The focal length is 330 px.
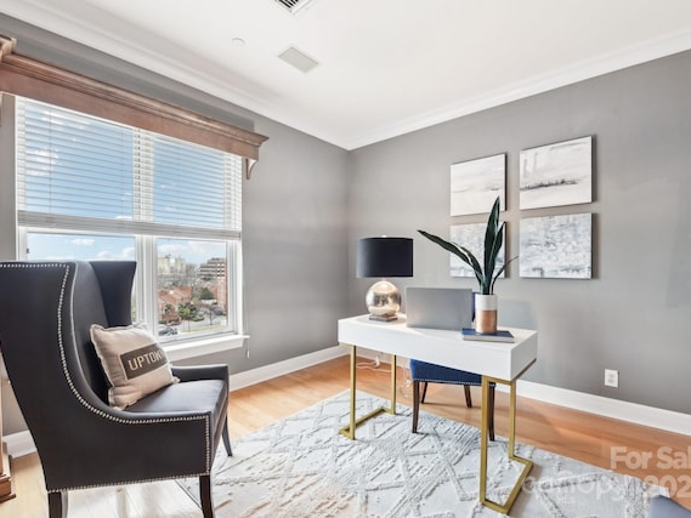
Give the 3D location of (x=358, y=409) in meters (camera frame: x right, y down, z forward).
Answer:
(0.10, 1.13, 2.49)

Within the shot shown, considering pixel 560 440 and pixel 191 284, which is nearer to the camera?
pixel 560 440

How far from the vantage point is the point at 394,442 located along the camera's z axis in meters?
2.04

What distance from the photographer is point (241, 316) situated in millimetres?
2975

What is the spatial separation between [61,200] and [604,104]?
3744mm

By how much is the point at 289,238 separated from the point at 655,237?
2.91 m

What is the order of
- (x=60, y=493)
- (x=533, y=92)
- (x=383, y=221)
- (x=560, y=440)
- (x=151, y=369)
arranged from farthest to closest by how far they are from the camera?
(x=383, y=221), (x=533, y=92), (x=560, y=440), (x=151, y=369), (x=60, y=493)

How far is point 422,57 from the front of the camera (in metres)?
2.40

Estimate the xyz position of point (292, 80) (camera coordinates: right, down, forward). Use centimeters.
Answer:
(-44, -146, 272)

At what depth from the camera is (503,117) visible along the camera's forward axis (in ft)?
9.39

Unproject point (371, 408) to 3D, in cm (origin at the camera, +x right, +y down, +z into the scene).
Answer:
(19, 113, 251)

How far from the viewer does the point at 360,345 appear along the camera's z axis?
6.53ft

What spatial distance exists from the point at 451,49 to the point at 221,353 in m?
2.94

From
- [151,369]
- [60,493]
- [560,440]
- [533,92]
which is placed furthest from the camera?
[533,92]

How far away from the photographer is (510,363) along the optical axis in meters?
1.40

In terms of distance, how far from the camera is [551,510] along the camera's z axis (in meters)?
1.48

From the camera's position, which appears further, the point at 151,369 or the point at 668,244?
the point at 668,244

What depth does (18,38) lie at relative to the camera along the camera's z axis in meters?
1.89

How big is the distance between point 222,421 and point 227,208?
1839 mm

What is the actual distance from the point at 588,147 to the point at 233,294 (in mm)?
3084

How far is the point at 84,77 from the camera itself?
2020 mm

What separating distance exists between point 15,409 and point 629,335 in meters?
3.94
